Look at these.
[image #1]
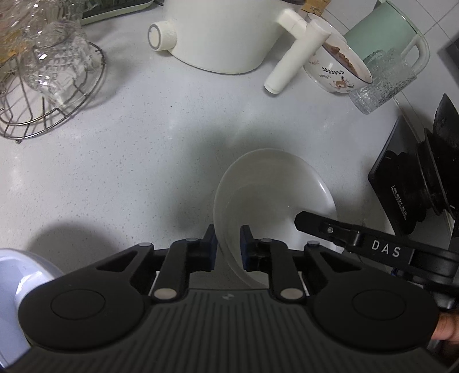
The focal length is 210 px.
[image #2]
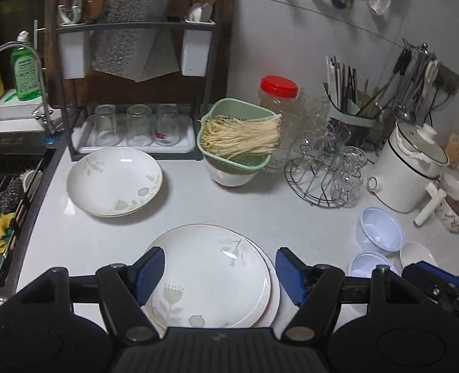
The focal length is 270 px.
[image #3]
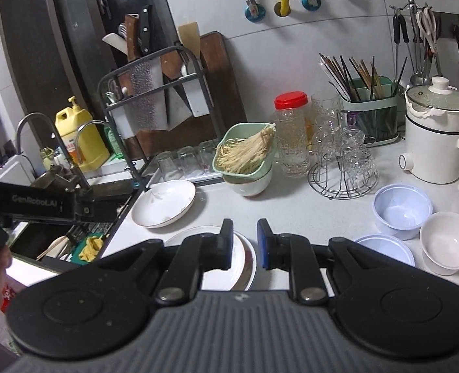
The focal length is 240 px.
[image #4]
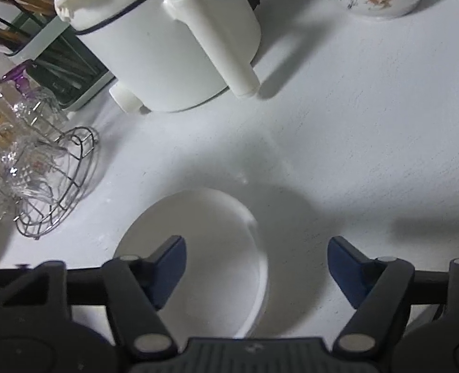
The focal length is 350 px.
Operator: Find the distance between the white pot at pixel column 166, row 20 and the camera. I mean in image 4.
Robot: roughly 0.259 meters
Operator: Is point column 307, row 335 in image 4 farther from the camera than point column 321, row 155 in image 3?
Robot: no
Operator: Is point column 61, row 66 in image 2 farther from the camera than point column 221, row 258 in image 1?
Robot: yes
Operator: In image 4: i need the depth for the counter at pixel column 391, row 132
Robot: roughly 0.229 meters
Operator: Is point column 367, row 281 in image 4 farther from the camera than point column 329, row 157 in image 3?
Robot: no
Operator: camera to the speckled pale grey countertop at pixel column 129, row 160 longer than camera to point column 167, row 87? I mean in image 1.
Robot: no
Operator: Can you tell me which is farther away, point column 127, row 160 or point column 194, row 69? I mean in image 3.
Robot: point column 127, row 160
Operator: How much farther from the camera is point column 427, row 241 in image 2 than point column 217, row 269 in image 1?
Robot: 0.382 meters
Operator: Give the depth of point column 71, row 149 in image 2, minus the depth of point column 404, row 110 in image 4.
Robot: 0.270 meters
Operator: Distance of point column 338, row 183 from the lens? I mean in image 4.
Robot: roughly 0.231 meters
